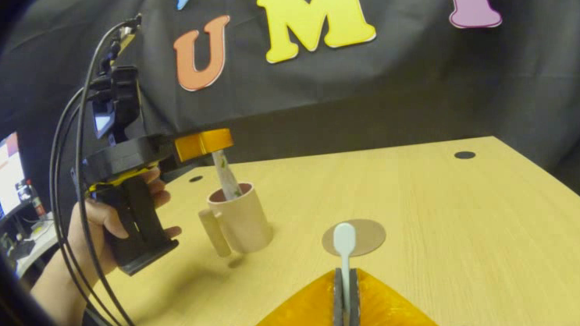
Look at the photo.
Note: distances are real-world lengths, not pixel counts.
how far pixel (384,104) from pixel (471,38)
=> It's about 33.5 centimetres.
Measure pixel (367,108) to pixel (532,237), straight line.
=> About 57.8 centimetres, straight-line.
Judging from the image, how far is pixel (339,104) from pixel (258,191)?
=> They're about 36.8 centimetres apart.
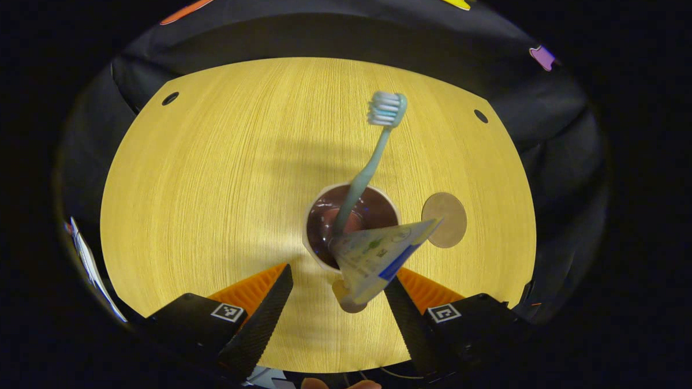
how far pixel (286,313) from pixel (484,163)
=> It's about 49.3 centimetres.
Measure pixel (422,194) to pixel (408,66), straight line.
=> About 44.6 centimetres, straight-line.
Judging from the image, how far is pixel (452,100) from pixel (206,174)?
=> They're about 59.1 centimetres apart.
